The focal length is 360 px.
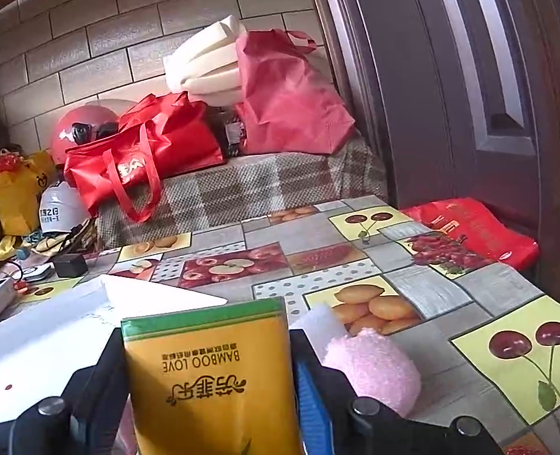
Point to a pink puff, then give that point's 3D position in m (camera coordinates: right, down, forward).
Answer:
(370,368), at (0.060, 0.088, 0.213)

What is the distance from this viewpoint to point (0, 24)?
0.956 meters

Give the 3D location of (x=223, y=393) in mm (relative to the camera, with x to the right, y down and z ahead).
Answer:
(-15, 47, 94)

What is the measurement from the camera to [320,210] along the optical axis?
72.7cm

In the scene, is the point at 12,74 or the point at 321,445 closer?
the point at 321,445

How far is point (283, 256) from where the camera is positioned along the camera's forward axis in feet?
1.804

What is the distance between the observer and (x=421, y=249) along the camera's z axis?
46.8cm

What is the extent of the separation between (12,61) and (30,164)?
49.7 cm

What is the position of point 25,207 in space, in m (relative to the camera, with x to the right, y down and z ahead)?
(-0.774, -0.071, 0.915)

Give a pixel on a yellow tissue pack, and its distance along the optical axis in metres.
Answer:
[218, 420], 0.090 metres

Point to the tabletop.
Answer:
(508, 314)

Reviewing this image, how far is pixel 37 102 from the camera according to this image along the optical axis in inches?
41.87

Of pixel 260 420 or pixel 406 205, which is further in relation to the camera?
pixel 406 205

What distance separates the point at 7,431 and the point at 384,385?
0.201 m

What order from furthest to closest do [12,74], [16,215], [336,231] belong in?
[12,74] → [16,215] → [336,231]

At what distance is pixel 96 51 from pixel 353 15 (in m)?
0.869

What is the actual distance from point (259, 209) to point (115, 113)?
552mm

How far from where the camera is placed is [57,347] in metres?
0.353

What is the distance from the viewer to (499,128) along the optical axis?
2.116 feet

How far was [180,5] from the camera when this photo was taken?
1.055 m
